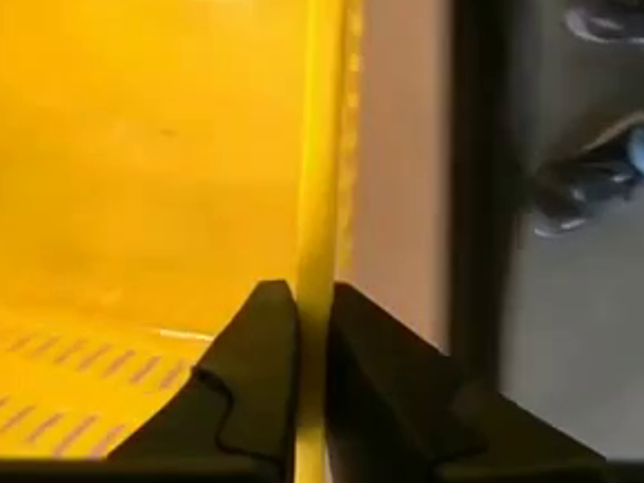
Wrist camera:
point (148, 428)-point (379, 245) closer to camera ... point (148, 428)
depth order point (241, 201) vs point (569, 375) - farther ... point (569, 375)
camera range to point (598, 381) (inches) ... 43.7
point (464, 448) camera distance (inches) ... 2.5
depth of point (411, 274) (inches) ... 8.8
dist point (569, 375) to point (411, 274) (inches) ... 37.5
